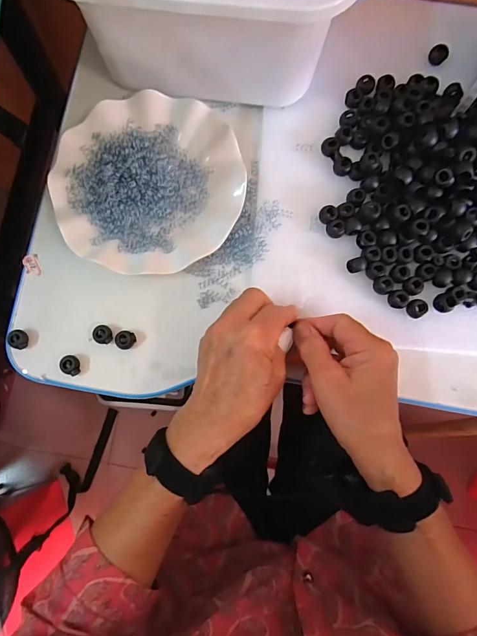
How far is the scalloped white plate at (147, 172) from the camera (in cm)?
36.9
